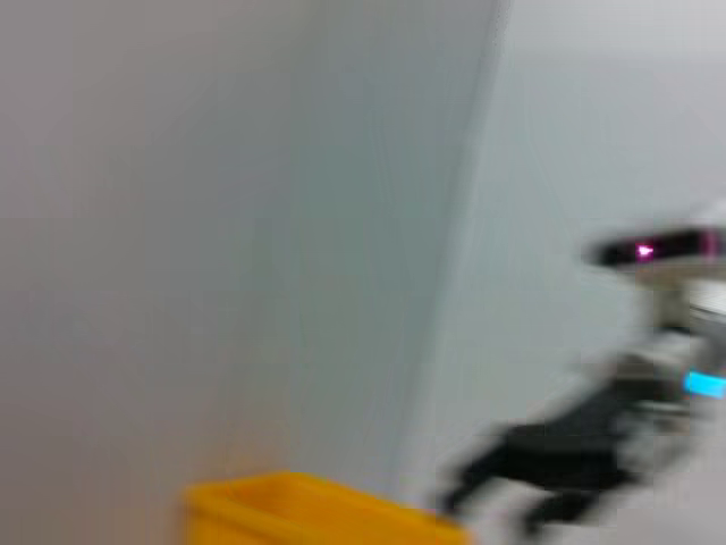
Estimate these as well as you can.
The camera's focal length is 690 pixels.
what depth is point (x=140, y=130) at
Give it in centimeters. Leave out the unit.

46

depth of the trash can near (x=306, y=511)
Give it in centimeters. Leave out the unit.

63

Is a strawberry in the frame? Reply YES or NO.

NO

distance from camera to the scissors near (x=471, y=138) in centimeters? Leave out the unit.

scissors not found

